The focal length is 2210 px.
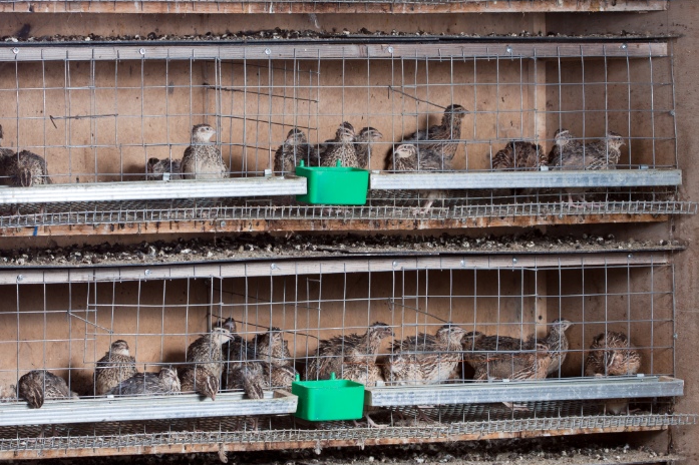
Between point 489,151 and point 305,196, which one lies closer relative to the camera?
point 305,196

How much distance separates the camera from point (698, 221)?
1016 centimetres

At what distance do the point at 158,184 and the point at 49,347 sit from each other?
202 cm

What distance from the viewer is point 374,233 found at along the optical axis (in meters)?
11.4

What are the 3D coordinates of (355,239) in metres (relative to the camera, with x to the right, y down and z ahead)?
(0.03, 0.03, 10.73)

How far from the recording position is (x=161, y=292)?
436 inches

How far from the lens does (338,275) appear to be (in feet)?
37.6

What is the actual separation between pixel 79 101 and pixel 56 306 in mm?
1014

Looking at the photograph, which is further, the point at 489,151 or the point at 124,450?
the point at 489,151

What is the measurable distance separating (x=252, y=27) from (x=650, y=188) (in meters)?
2.15

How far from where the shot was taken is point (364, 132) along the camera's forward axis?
35.2 feet

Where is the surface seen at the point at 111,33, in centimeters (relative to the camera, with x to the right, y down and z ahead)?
(-117, -98, 1083)

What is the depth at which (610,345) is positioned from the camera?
10.7 meters

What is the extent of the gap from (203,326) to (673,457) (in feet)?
8.26

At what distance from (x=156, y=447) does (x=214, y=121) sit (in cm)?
240

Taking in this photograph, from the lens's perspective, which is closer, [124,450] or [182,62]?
[124,450]

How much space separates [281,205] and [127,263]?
0.88m

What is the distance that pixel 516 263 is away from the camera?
10.2 meters

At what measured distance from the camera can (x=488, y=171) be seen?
10410mm

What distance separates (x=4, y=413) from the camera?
891 centimetres

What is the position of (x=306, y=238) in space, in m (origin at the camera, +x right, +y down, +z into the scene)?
(-0.21, 0.03, 10.63)
